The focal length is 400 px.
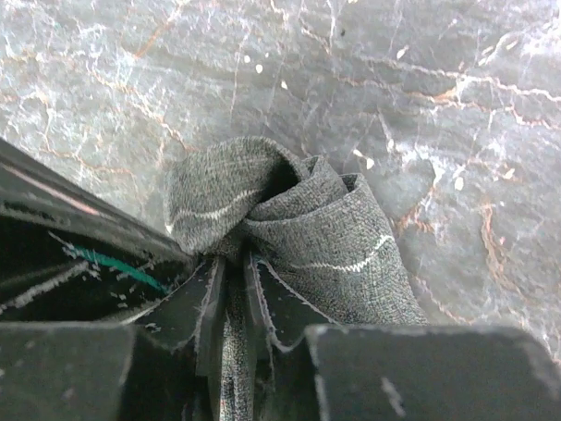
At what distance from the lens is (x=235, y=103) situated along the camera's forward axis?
16.9 centimetres

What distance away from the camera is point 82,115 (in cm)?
18.6

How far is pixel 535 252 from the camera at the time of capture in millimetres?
141

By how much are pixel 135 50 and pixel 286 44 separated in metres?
0.073

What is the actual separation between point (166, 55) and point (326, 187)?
0.101 m

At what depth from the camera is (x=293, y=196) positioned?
0.132 metres

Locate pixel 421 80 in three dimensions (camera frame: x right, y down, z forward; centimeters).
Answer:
(5.2, -4.8, 15.3)

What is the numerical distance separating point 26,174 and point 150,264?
38 millimetres

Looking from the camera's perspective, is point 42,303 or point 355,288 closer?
point 42,303

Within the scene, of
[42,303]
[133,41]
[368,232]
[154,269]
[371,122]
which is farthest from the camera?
[133,41]

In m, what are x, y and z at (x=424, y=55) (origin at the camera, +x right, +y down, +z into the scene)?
(0.053, -0.058, 0.154)

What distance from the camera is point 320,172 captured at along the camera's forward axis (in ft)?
0.472

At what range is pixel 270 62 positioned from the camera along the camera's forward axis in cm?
16.7

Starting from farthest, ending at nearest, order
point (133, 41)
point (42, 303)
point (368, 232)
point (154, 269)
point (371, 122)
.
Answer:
point (133, 41), point (371, 122), point (368, 232), point (154, 269), point (42, 303)

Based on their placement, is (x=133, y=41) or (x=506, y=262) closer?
(x=506, y=262)

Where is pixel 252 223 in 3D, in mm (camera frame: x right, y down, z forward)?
(-10, 4, 134)

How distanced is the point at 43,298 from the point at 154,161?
0.333ft

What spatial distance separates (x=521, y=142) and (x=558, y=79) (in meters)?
0.024

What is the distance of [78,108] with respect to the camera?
187 mm

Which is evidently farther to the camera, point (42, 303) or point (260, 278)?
point (260, 278)

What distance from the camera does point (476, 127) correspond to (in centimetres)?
14.8

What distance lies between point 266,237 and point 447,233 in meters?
0.065

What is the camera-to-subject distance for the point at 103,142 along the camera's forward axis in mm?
182
